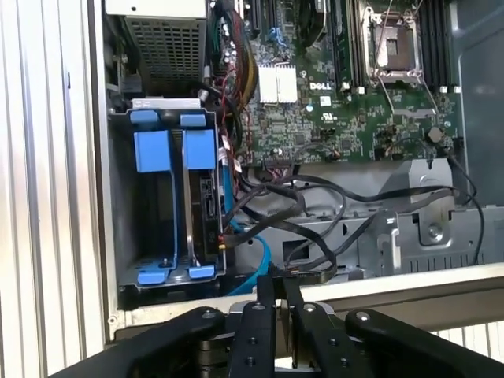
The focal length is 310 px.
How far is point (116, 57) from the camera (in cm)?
21.6
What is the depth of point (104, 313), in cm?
18.3
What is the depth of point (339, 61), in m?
0.368
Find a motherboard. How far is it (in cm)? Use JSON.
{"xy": [317, 98], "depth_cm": 37.2}
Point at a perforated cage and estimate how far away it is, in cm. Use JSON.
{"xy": [170, 45], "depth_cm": 23.2}
